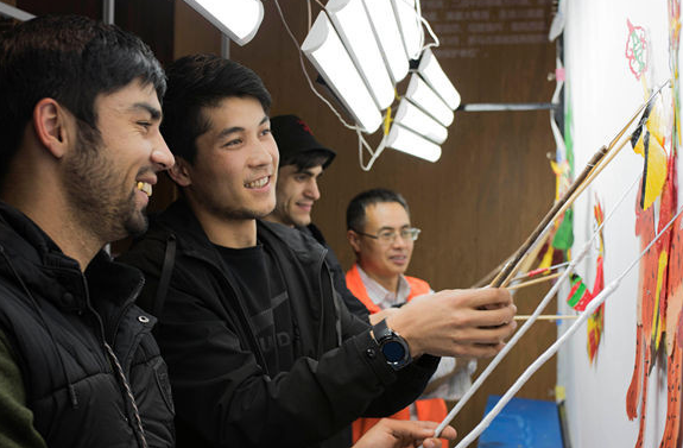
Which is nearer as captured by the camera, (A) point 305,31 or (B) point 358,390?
(B) point 358,390

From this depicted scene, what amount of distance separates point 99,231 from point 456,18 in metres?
3.41

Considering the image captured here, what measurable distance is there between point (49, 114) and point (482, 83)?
3.41 metres

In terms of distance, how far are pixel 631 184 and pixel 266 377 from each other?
644 millimetres

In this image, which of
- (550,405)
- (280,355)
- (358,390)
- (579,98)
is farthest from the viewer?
(550,405)

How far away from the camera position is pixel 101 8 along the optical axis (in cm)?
262

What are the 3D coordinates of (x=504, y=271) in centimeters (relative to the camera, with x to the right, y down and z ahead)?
(23, 7, 106)

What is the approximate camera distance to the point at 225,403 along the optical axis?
1.16m

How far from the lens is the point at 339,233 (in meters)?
4.22

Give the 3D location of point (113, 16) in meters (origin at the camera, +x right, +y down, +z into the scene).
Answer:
(-0.82, -0.74, 2.68)

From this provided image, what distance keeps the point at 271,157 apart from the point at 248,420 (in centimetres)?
48

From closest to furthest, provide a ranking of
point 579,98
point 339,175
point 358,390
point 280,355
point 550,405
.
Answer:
point 358,390, point 280,355, point 579,98, point 550,405, point 339,175

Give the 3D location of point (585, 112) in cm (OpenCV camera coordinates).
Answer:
(69, -31, 212)

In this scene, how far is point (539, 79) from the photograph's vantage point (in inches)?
157

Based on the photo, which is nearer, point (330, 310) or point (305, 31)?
point (330, 310)

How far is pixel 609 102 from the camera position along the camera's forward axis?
1.47m

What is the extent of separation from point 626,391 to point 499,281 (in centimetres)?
25

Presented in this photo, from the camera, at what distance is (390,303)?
291 cm

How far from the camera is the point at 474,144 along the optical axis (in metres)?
4.05

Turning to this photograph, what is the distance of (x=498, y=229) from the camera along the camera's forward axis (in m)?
4.03

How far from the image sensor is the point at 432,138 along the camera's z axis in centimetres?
352

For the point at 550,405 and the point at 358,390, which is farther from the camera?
the point at 550,405

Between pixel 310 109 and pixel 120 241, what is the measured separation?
183 cm
